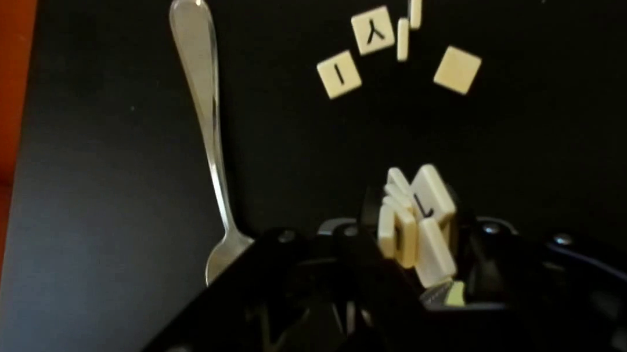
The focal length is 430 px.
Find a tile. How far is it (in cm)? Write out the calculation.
Pixel: (371, 22)
Opposite edges: (367, 12), (379, 49)
Apparent size = sqrt((379 - 367)**2 + (49 - 12)**2) = 39 px
True size ~ 2.0 cm
Depth = focal length * true size / apparent size = 430 * 2.0 / 39 = 22.1 cm
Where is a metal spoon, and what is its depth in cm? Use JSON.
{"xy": [190, 18], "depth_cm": 22.7}
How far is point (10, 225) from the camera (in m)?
0.27
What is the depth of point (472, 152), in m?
0.23
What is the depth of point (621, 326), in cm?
11.2
